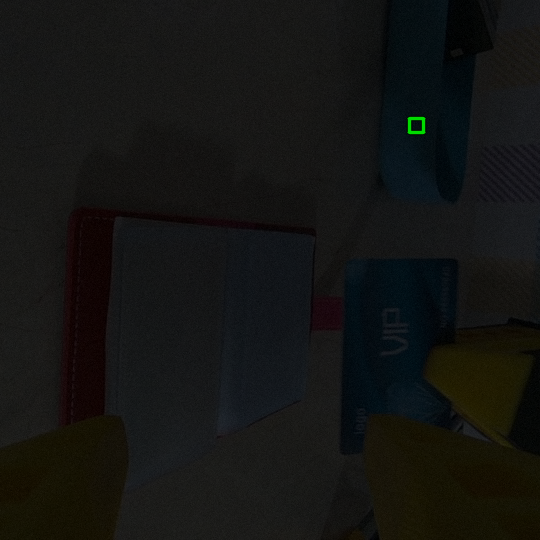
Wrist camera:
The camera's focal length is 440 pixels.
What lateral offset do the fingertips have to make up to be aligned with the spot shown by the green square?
12.1 cm right
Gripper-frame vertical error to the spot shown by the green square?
3.0 cm up
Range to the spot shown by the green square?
30.2 cm
